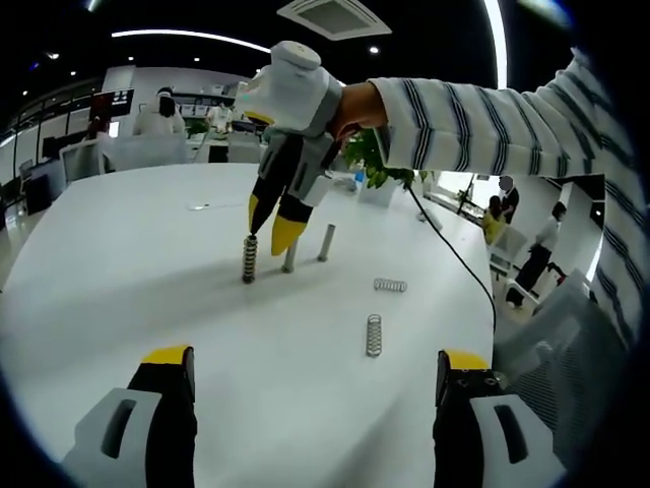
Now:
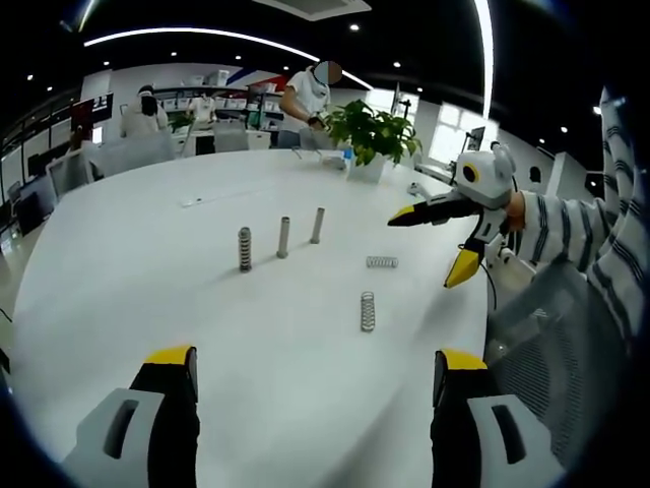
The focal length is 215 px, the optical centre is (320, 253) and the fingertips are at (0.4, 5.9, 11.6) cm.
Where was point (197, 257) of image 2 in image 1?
[199, 262]
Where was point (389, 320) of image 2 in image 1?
[396, 346]
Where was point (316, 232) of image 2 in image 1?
[324, 249]
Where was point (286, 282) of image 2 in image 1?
[291, 297]
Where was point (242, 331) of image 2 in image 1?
[239, 345]
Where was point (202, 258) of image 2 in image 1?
[204, 263]
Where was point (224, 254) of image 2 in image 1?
[228, 263]
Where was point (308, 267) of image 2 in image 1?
[314, 285]
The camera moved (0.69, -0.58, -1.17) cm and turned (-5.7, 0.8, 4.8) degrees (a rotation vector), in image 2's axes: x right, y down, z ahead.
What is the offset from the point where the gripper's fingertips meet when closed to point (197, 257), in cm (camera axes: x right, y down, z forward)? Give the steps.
Same point in image 1: (199, 262)
Lens distortion: too large to triangulate
Estimated depth ~ 26.5 cm
Right of the camera ~ -17.1 cm
Down from the camera ~ 0.6 cm
From the fingertips = (right, down, depth) - fingertips = (-17.1, 0.6, 26.5) - (0.4, 5.9, 11.6) = (-17.5, -5.3, 14.9) cm
Would closing now pinch that exact spot? no
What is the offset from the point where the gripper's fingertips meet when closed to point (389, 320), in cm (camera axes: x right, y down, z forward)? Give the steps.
Same point in image 1: (396, 346)
Lens distortion: too large to triangulate
Estimated depth ~ 23.5 cm
Right of the camera ~ 8.2 cm
Down from the camera ~ 7.9 cm
From the fingertips = (right, down, depth) - fingertips = (8.2, 7.9, 23.5) - (0.4, 5.9, 11.6) = (7.8, 2.0, 11.9) cm
Would closing now pinch that exact spot? no
